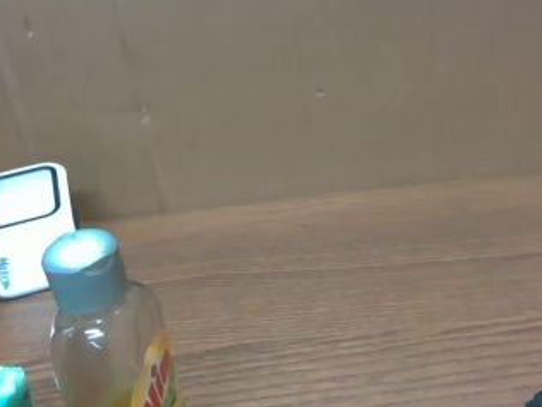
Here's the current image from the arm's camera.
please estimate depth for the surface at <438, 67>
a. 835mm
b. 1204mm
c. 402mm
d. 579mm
d
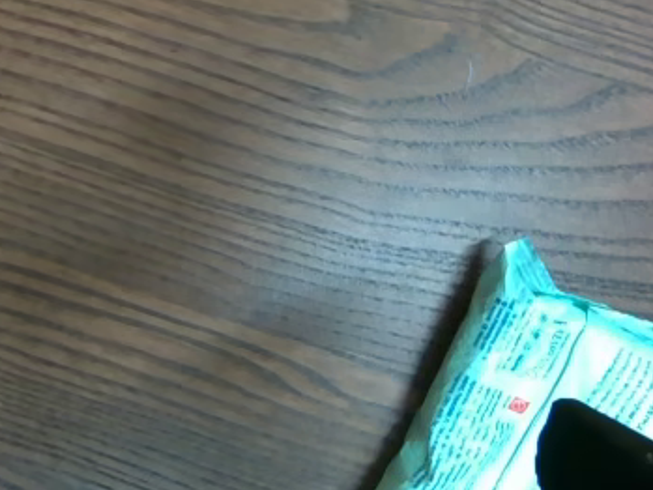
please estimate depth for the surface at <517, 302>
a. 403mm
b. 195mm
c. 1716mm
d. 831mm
b
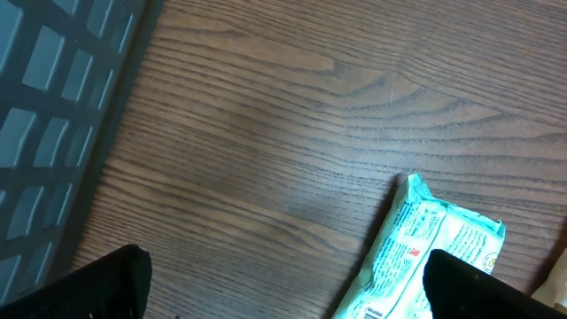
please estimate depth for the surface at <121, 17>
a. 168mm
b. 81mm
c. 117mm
a
